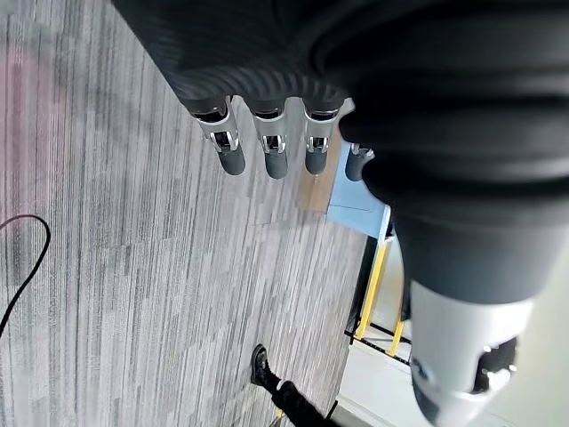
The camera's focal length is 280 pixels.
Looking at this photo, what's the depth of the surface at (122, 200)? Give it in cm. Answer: 62.8 centimeters
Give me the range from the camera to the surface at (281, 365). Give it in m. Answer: 1.646 meters
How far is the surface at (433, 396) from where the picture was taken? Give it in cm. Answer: 7.9 centimeters
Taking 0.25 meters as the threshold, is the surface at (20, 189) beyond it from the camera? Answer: yes
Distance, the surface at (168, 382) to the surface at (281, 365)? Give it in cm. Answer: 86.6 centimeters
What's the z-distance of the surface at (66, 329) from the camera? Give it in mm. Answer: 614 millimeters
